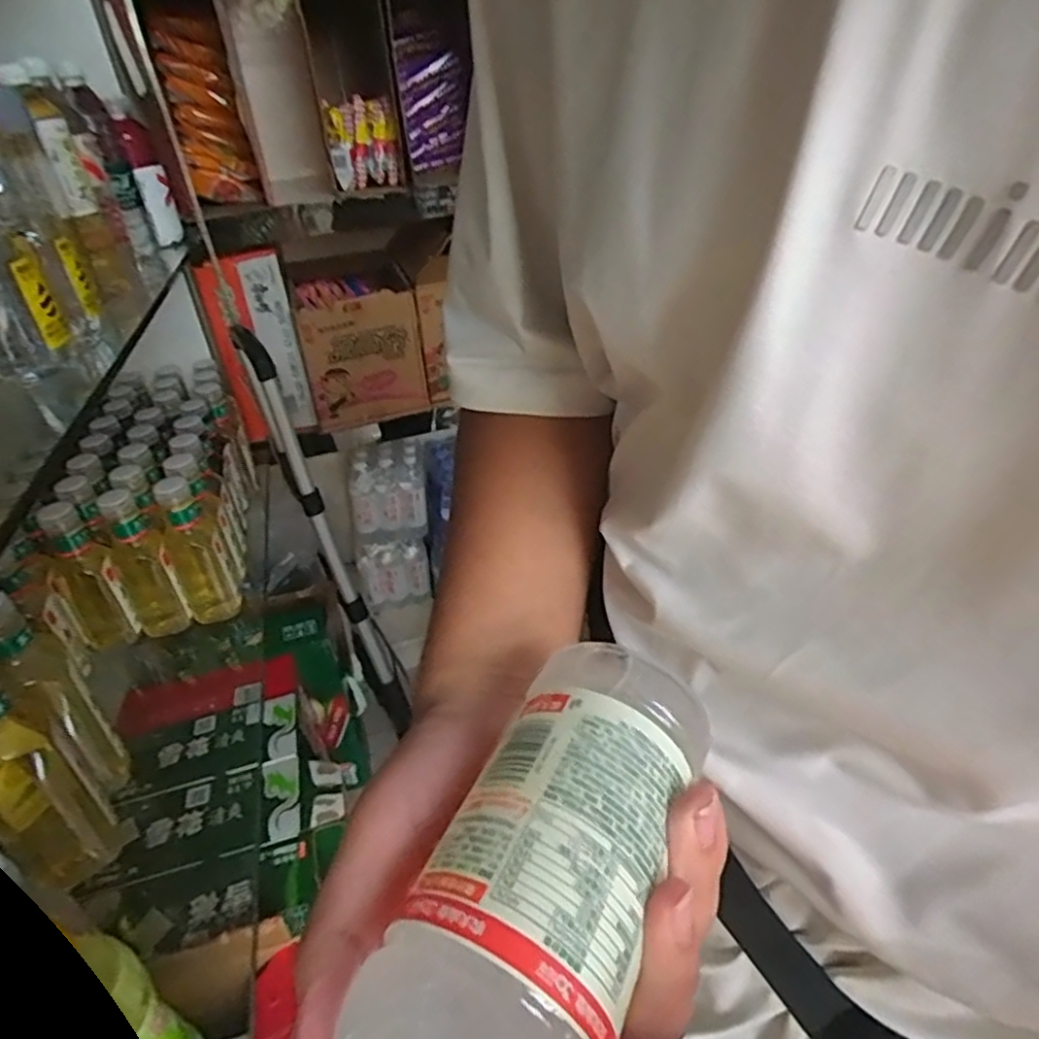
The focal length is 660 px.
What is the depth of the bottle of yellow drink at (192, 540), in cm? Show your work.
Edge pixels: (170, 476), (220, 621)
Real size ≈ 20.6 cm
Size in the image = √((220 - 170)² + (621 - 476)²) = 153 px
Distance from the camera = focal length × real size / size in the image = 660 × 20.6 / 153 = 88.9 cm
